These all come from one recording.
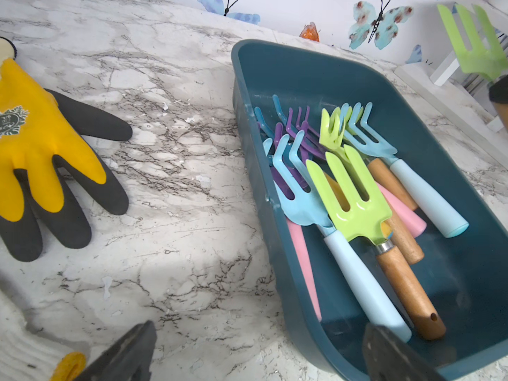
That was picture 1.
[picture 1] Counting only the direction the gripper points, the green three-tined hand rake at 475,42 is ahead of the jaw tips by 25.6 cm.
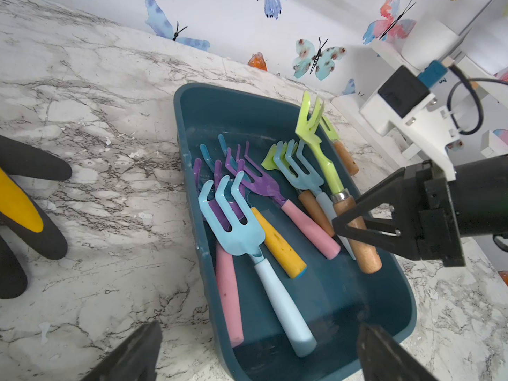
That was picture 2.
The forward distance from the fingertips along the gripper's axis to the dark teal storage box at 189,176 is 15.7 cm.
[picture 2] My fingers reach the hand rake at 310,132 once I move 5.4 cm right, 3.7 cm up and 18.5 cm forward.
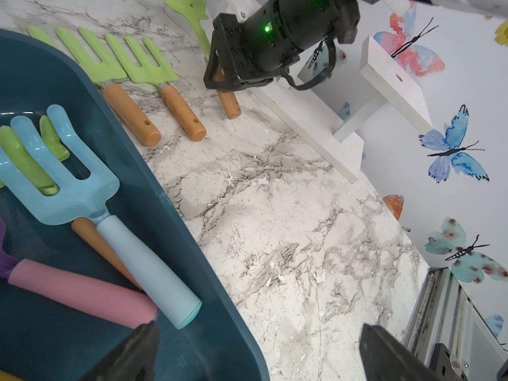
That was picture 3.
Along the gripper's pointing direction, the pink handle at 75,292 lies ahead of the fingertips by 6.4 cm.
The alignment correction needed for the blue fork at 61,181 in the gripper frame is 16.8 cm left and 1.2 cm up.
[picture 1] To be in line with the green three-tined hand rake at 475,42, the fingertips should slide 25.0 cm right.
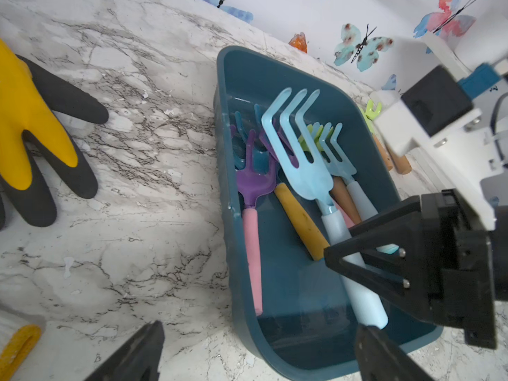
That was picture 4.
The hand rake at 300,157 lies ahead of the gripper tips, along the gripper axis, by 18.8 cm.
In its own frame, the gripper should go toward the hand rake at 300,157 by 4.7 cm right and 1.1 cm up.
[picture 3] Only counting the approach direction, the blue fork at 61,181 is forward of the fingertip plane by 12.3 cm.
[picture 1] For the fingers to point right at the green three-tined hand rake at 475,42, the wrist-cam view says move up.
